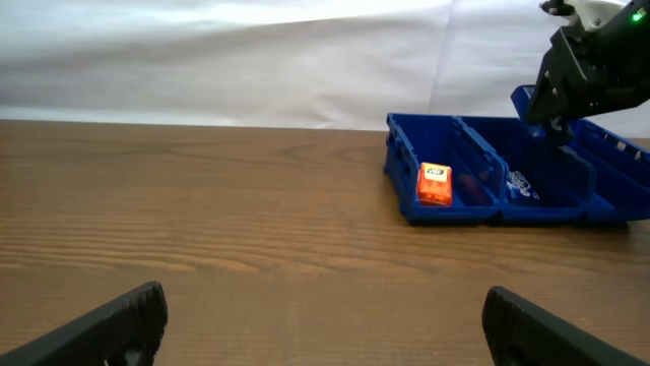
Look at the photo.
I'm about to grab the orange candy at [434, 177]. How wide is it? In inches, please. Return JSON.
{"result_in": 1.5}
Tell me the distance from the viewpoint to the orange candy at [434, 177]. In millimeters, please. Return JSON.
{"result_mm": 393}
